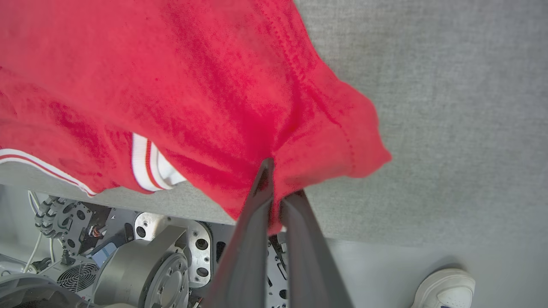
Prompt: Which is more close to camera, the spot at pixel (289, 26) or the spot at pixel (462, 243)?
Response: The spot at pixel (289, 26), it seems.

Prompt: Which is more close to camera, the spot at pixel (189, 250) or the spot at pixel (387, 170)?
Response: The spot at pixel (387, 170), it seems.

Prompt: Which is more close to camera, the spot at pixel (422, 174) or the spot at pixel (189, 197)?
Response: The spot at pixel (422, 174), it seems.

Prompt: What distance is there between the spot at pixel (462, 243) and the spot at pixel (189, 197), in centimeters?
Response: approx 21.5 centimetres

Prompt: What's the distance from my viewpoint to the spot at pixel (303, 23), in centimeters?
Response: I'd estimate 11.4 centimetres.

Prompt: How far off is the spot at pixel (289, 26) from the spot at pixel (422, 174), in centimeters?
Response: approx 11.9 centimetres

